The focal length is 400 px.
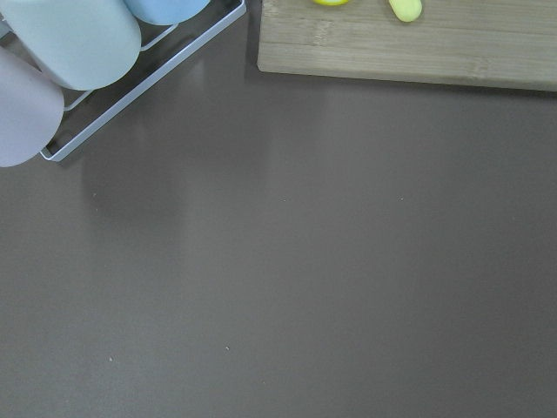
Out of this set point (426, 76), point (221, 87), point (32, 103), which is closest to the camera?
point (32, 103)

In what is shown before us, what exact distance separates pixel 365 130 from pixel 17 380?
400 mm

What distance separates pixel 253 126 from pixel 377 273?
17.1cm

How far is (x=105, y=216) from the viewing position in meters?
0.375

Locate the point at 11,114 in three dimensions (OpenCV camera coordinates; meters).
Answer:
(-0.169, -0.061, 0.255)

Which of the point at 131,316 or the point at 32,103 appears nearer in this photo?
the point at 32,103

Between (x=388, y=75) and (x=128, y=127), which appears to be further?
(x=128, y=127)

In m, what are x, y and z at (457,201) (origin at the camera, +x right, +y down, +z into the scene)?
(0.156, -0.009, 0.353)

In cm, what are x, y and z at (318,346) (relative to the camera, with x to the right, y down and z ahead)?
(3.5, 12.1, 36.3)

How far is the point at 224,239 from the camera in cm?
36.8

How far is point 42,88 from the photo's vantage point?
272 millimetres

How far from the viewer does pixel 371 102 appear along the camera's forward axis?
1.173ft

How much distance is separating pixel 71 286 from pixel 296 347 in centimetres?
21.6

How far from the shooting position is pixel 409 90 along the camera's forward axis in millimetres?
355

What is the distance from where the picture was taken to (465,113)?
352 millimetres

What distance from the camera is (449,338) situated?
0.355 m

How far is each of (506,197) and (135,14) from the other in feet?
1.081

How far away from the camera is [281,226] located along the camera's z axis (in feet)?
1.194

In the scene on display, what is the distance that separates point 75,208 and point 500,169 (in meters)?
0.384

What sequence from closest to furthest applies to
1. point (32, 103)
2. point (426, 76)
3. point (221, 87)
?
1. point (32, 103)
2. point (426, 76)
3. point (221, 87)

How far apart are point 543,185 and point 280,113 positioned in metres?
0.236

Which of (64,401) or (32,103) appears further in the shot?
(64,401)

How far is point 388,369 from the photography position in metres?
0.359
